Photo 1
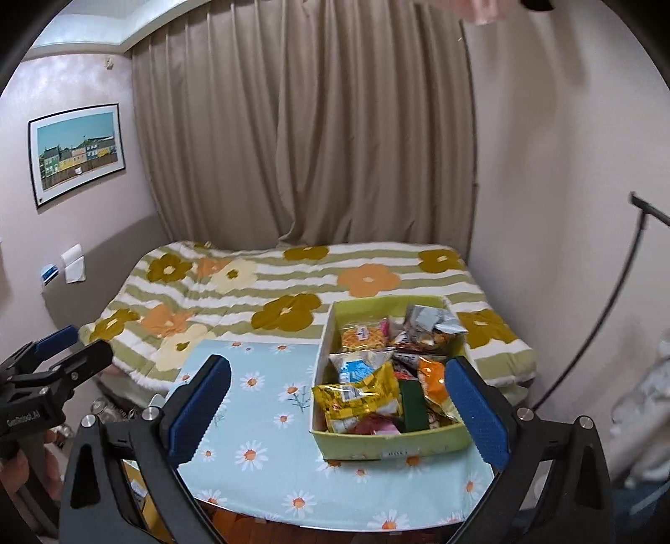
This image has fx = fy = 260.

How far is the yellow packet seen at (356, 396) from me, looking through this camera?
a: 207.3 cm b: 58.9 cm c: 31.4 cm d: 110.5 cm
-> c
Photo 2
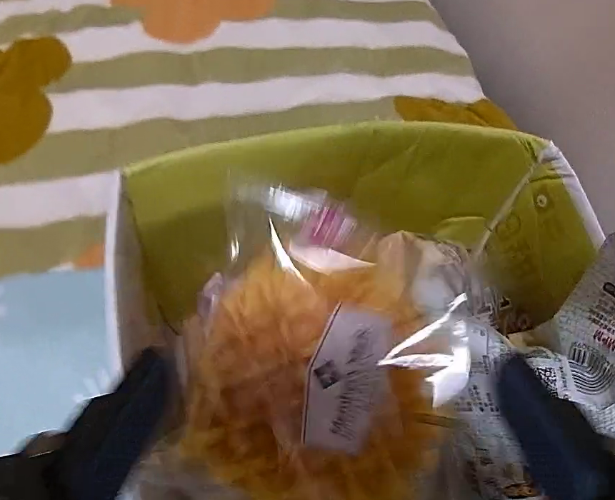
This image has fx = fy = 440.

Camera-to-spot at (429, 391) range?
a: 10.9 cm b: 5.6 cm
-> a
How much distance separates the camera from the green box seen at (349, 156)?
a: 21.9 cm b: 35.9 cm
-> a
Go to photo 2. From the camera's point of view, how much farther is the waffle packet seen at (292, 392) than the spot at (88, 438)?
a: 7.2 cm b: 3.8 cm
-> b
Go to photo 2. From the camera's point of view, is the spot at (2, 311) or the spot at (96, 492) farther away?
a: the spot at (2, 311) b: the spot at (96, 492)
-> a
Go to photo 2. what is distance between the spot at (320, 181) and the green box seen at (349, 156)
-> 1.9 cm
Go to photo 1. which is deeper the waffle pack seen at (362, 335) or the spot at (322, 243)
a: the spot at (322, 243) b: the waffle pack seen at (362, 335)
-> a
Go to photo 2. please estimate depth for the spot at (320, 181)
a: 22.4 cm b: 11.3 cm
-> a
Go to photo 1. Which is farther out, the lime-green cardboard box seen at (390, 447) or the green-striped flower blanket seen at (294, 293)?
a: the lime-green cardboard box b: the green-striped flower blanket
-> b
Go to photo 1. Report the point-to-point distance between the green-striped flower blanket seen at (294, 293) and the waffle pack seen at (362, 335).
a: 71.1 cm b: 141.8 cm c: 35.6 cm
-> a
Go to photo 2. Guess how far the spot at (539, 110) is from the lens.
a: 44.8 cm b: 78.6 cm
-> b
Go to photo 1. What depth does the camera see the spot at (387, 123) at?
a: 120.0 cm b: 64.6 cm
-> a
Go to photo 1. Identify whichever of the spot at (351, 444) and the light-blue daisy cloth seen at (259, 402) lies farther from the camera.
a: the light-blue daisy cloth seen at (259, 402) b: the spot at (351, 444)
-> a
